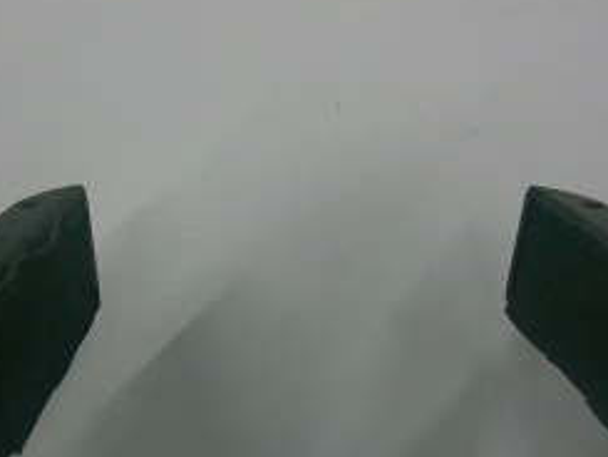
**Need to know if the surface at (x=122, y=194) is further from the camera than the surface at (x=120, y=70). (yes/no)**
no

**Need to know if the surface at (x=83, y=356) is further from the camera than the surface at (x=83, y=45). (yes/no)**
no

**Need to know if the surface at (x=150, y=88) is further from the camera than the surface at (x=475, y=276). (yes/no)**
yes

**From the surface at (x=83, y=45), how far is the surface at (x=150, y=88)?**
30 mm

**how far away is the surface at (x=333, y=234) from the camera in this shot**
125 mm

